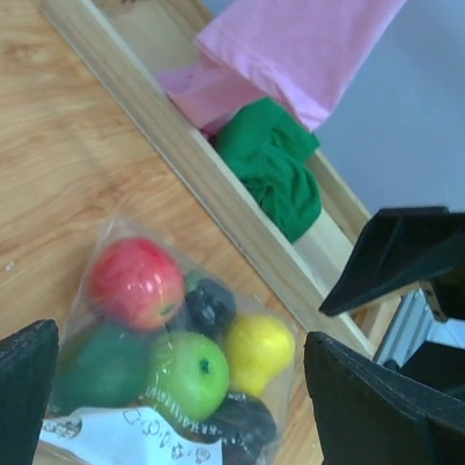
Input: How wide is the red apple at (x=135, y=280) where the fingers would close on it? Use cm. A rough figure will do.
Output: Close to 8 cm.
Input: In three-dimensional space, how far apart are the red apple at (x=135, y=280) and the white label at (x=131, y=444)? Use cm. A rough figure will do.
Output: 13 cm
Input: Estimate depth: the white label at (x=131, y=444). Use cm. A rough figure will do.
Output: Depth: 29 cm.
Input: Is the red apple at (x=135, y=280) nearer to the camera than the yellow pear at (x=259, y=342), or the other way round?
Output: The red apple is nearer.
